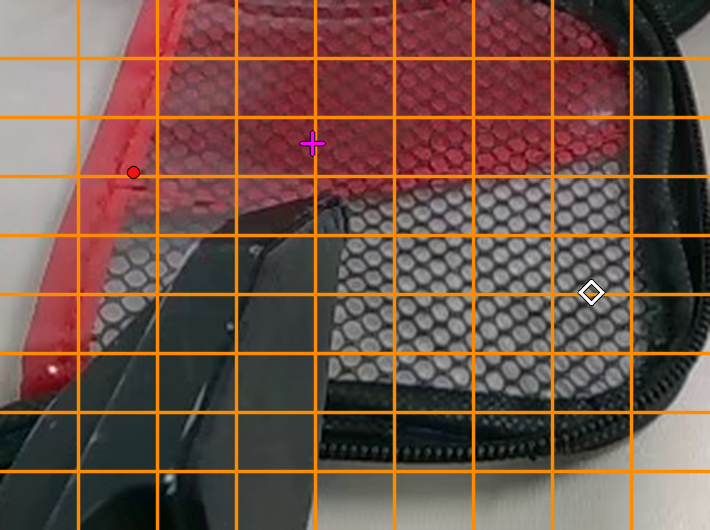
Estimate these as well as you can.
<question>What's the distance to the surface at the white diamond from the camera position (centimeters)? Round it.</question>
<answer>approx. 18 cm</answer>
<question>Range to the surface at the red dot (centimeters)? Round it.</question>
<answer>approx. 21 cm</answer>
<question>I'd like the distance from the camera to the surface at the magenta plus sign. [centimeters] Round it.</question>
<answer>approx. 21 cm</answer>
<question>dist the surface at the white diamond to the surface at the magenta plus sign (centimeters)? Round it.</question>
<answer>approx. 7 cm</answer>
